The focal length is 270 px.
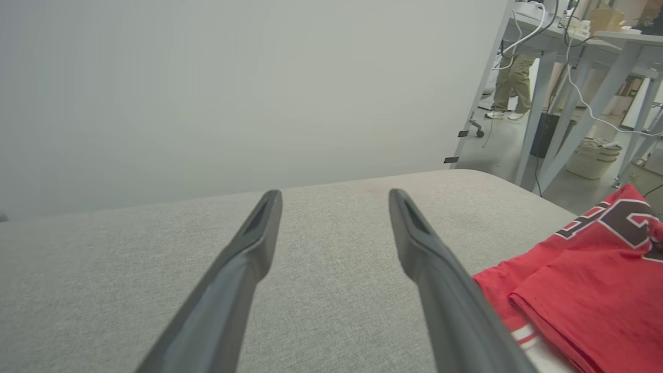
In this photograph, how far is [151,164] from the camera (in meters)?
0.549

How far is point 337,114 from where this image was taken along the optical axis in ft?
2.179

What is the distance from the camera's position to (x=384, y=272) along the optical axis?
296 millimetres

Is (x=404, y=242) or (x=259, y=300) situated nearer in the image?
(x=404, y=242)

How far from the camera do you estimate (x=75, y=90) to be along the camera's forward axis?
1.439 ft

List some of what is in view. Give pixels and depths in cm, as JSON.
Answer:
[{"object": "woven basket", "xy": [591, 157], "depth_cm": 176.8}]

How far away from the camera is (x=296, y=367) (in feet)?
0.660

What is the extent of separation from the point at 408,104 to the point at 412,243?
2.366 ft

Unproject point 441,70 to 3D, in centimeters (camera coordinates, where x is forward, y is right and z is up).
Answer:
(72.5, 29.5, 31.2)

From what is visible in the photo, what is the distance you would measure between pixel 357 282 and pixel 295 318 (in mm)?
75

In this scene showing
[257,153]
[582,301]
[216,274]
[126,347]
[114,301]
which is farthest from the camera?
[257,153]

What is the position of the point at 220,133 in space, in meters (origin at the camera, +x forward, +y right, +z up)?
(0.574, -0.240, 0.115)

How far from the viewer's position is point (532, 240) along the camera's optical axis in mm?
398

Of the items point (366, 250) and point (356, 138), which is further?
point (356, 138)

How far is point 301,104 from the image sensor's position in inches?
24.16

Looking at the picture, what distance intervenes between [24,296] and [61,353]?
0.268ft

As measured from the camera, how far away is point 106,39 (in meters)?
0.422

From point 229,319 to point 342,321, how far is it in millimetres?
199
